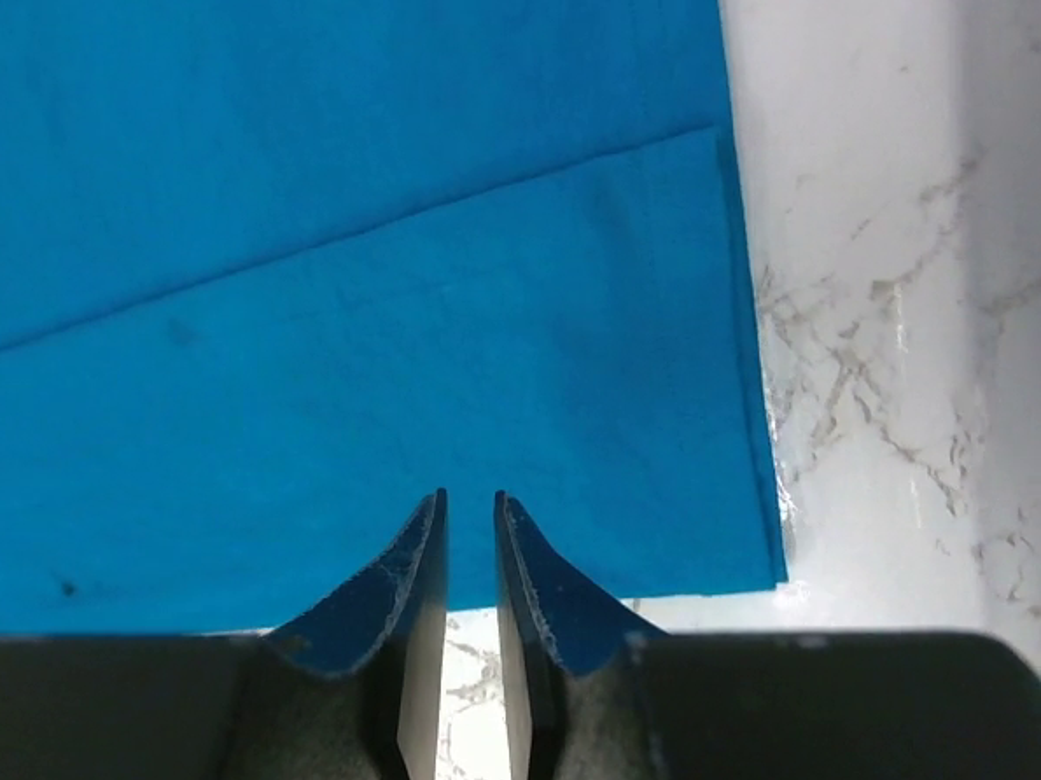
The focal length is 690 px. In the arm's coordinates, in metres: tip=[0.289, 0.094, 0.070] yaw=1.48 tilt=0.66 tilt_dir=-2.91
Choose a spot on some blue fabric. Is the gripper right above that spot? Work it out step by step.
Blue fabric: pixel (280, 266)
Where the gripper would land: (515, 443)
Gap right in the image ≈ -0.071 m
Gap up in the image ≈ 0.051 m
Image right, in the arm's axes = (cos(yaw), sin(yaw)) = (cos(1.48), sin(1.48)) = (0.091, 0.996)
Image up, in the arm's axes = (-sin(yaw), cos(yaw)) = (-0.996, 0.091)
Move = gap right × image right + gap up × image up = -0.071 × (0.091, 0.996) + 0.051 × (-0.996, 0.091) = (-0.057, -0.066) m
Target = tip + move = (0.289, 0.094) + (-0.057, -0.066) = (0.232, 0.028) m
Distance to move = √((-0.057)² + (-0.066)²) = 0.087 m
Lined up (within 0.02 m)? 0.087 ≥ 0.02, so no
